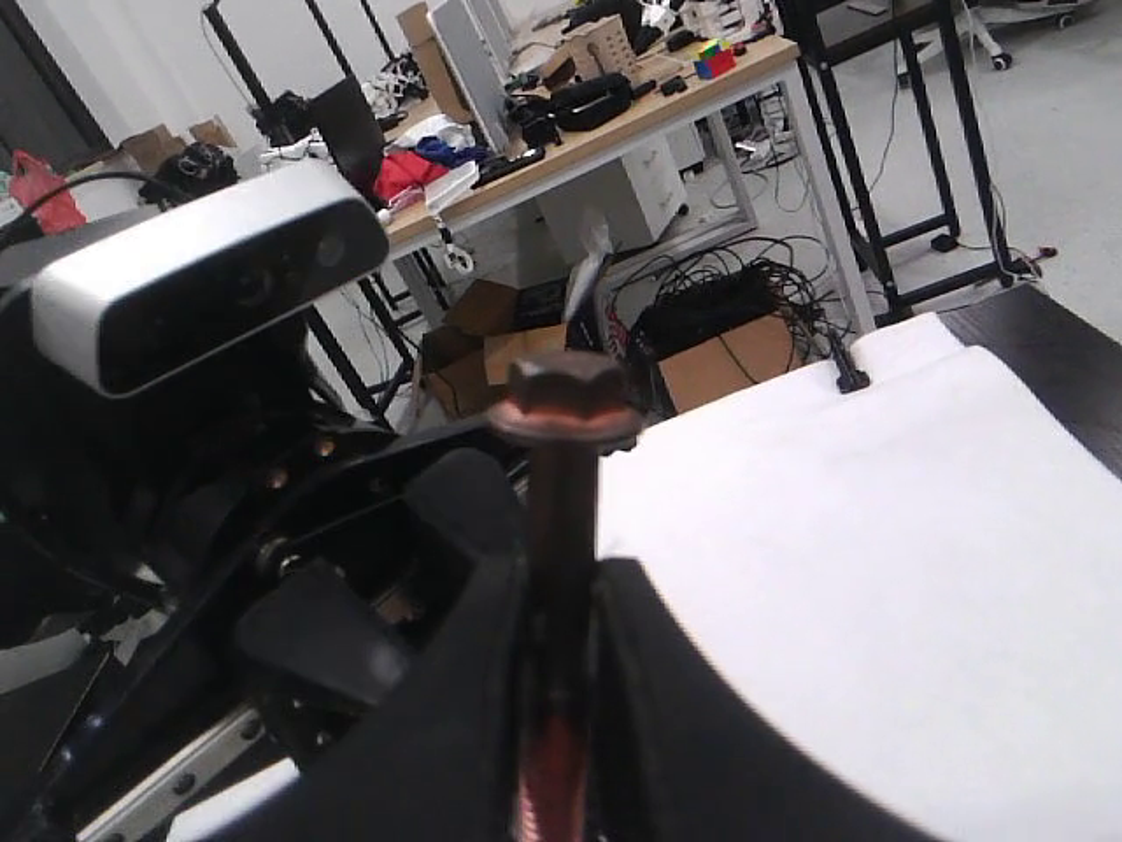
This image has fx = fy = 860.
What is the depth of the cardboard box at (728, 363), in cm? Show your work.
True span: about 30.0 cm
Edges: (667, 389), (790, 338)
Span in pixels = sqrt((790 - 667)^2 + (389 - 338)^2) = 133 px
Distance = focal length * true span / span in pixels = 860 * 30.0 / 133 = 194.0 cm
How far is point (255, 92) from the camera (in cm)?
241.1
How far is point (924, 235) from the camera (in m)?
2.406
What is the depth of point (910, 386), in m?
0.591
